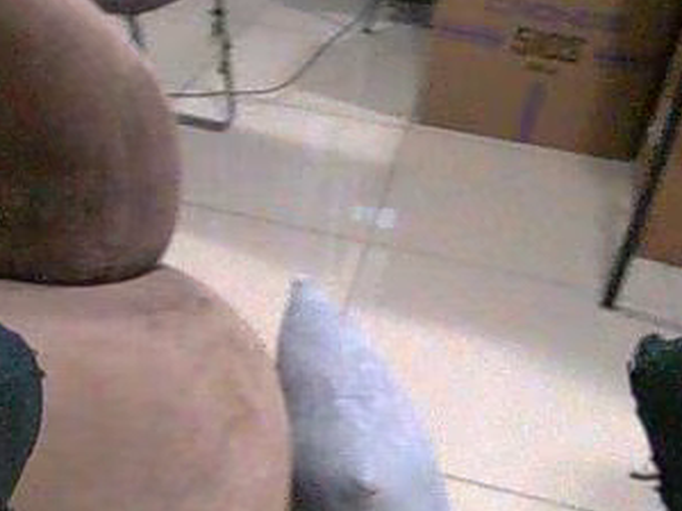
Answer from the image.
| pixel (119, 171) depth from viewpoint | 32.3 inches |
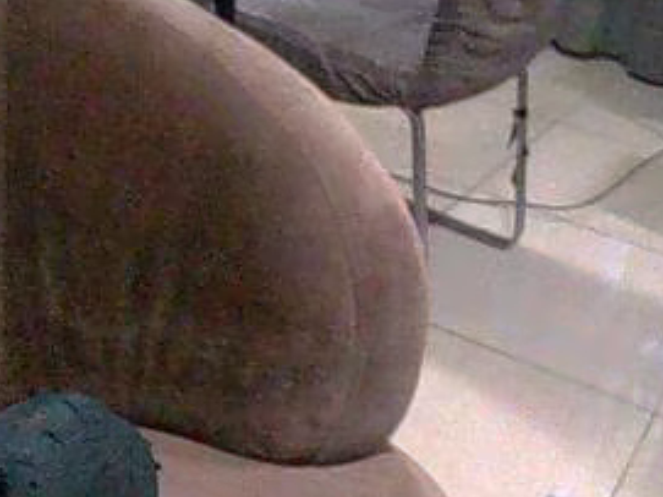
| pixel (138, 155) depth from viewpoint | 28.2 inches |
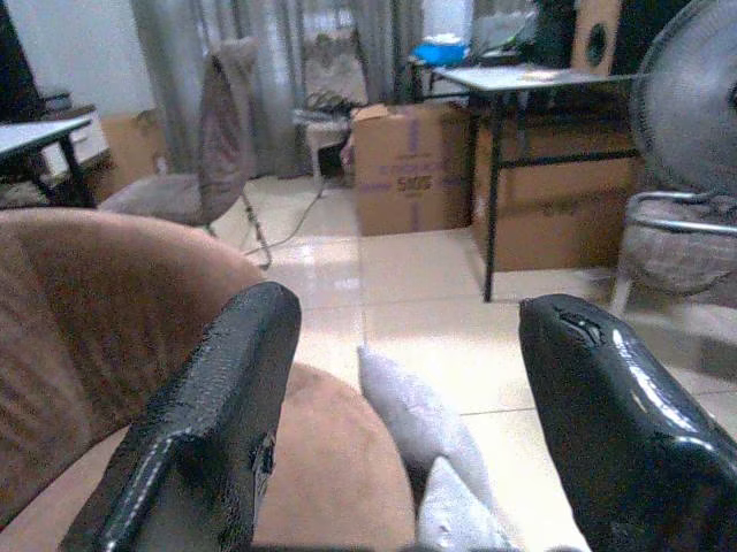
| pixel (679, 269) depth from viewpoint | 39.5 inches |
